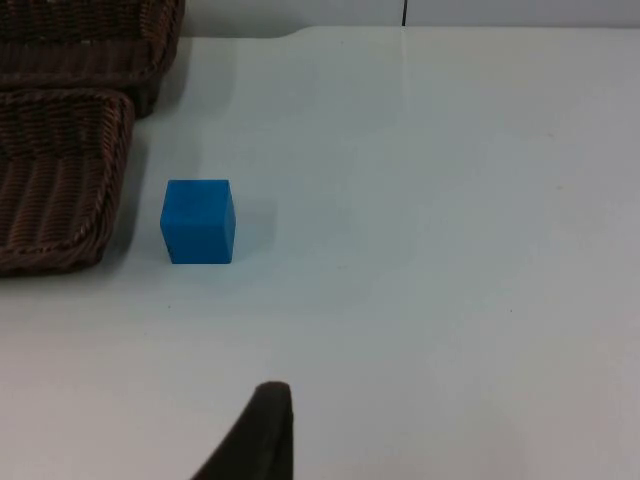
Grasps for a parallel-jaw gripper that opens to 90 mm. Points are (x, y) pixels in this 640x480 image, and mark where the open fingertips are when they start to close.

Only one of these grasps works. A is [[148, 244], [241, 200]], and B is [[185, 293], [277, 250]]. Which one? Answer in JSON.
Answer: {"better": "A", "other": "misses"}

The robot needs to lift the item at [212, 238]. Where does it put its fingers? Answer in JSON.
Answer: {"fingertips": [[157, 227], [244, 227]]}

